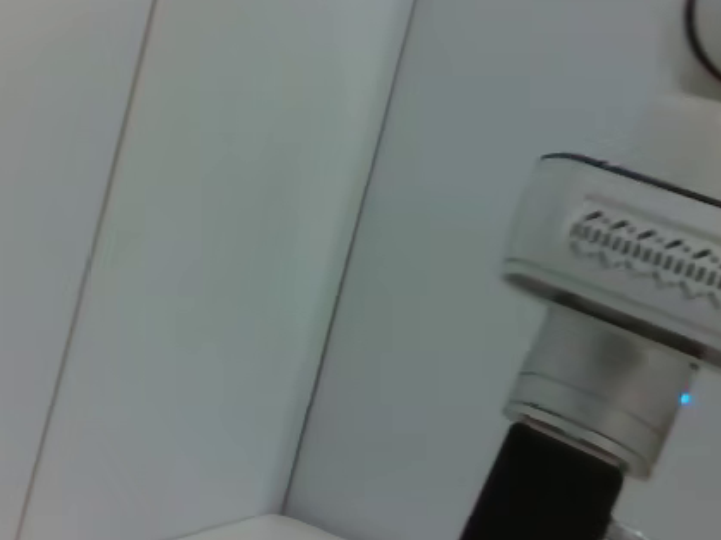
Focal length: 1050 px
[INFO] the spot at pixel [343, 499] depth (from camera) (centimetres): 97
[INFO] the spot at pixel [334, 447] distance from lens (centimetres): 98
[INFO] camera range to the spot at pixel [573, 458] (centimetres): 41
